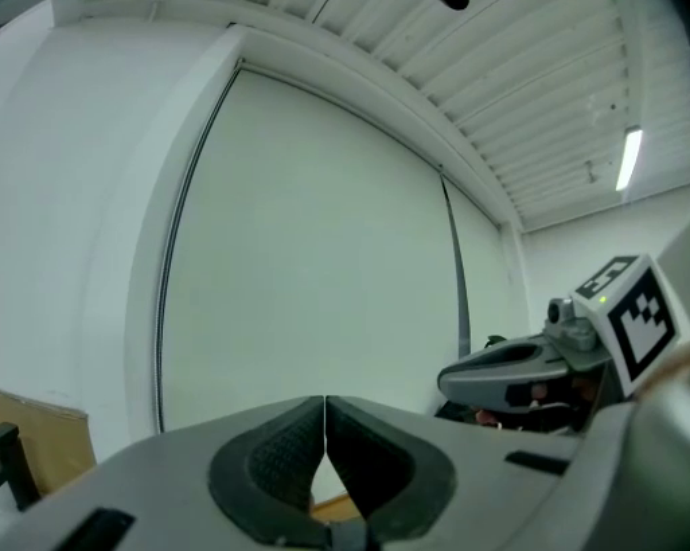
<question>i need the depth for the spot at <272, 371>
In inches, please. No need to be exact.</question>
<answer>22</answer>
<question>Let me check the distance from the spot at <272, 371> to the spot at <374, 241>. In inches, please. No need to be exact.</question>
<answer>29</answer>
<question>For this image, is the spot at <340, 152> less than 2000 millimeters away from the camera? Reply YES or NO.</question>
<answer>YES</answer>
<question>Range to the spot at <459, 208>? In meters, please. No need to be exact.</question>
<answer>1.84</answer>
